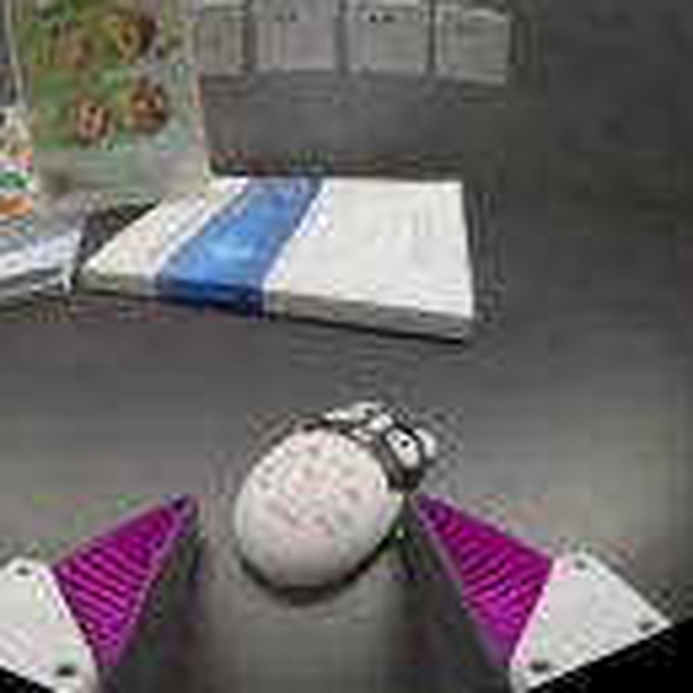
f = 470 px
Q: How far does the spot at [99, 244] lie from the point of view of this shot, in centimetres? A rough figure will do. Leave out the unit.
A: 41
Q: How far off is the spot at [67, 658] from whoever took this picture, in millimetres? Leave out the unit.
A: 60
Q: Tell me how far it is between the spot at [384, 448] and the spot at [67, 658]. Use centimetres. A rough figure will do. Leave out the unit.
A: 13
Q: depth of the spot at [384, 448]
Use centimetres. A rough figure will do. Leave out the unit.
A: 18
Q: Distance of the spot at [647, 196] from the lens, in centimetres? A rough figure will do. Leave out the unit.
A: 58
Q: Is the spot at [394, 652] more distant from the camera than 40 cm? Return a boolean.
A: false
